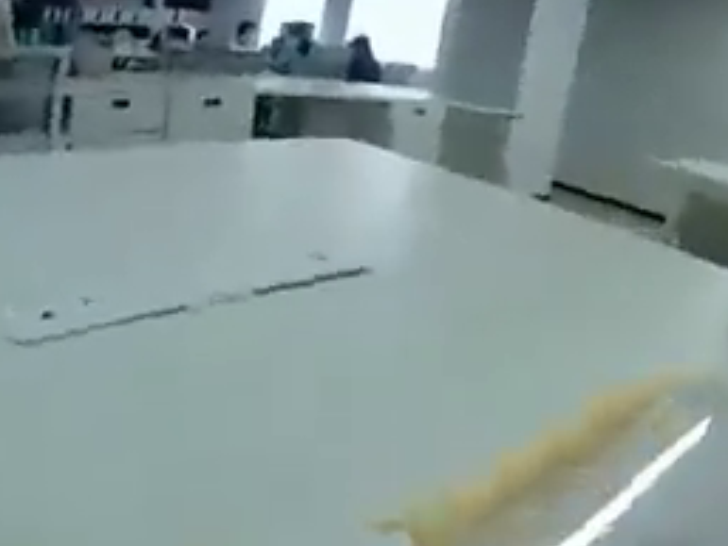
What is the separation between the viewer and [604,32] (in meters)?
4.565

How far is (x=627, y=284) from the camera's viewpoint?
550mm

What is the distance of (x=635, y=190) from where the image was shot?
4.562m

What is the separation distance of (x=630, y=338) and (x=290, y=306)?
257 mm

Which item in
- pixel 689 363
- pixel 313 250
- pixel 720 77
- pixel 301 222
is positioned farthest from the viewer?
pixel 720 77

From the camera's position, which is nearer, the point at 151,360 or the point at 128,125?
the point at 151,360

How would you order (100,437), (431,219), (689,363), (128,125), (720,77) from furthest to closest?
(720,77), (128,125), (431,219), (689,363), (100,437)

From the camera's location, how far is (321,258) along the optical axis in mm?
518

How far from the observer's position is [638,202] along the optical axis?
4555 millimetres

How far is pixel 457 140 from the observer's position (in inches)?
160.91

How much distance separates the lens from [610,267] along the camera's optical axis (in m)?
0.592

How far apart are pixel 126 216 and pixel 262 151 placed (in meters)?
0.448

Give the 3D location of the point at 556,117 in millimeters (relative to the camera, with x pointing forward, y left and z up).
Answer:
(4336, -1443, 1218)

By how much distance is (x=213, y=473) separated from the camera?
0.817 feet

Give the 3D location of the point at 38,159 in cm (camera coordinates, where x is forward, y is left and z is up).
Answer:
(79.3, 49.8, 16.7)

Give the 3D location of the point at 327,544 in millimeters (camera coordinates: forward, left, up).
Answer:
(216, 18, -104)

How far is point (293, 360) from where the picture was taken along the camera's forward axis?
1.151 ft

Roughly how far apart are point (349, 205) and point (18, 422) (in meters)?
0.502

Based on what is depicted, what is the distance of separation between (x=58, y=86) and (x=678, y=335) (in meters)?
1.983

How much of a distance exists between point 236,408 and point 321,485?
0.236 feet

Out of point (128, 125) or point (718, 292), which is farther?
point (128, 125)

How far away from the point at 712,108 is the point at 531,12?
1.666m
